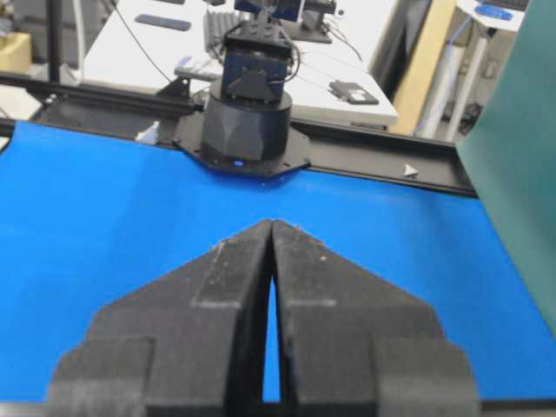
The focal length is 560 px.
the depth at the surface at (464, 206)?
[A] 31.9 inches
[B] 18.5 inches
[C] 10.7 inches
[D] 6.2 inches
A
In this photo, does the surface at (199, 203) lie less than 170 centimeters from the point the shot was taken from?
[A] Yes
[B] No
A
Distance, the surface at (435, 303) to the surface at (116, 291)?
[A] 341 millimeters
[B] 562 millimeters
A
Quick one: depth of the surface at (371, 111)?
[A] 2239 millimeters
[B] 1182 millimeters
B
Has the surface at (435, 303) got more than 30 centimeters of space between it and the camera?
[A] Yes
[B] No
A
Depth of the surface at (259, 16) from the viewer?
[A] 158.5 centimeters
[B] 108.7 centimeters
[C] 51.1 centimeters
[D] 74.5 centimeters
D
